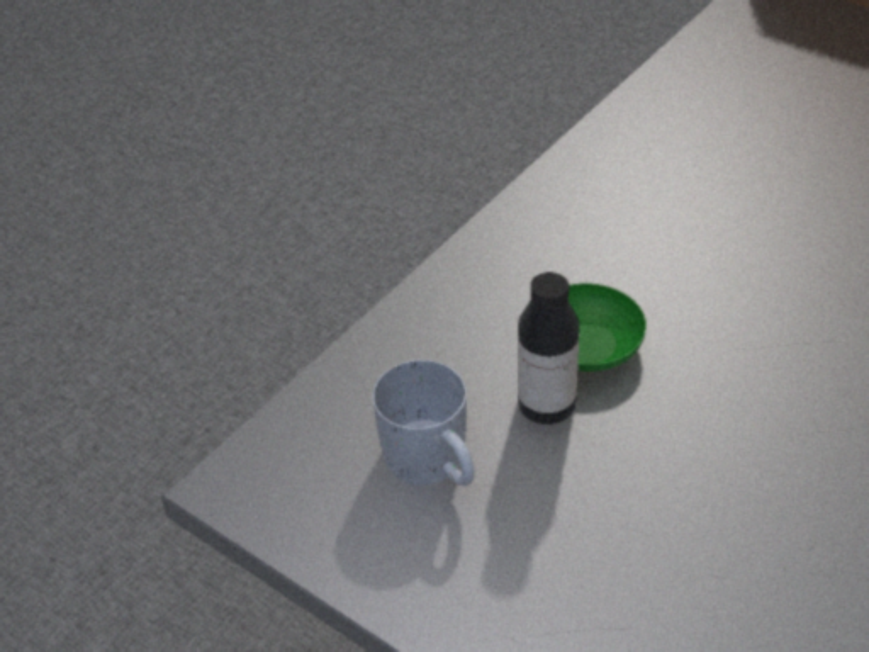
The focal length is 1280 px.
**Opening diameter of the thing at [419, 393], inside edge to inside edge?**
Approximately 7.1 centimetres.

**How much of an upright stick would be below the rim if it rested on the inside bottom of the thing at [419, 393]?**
Approximately 6.8 centimetres.

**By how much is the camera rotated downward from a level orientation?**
Approximately 44°.

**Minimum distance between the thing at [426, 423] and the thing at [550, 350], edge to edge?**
Approximately 5.5 centimetres.

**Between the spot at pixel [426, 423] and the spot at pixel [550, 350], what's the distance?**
Approximately 13.1 centimetres.

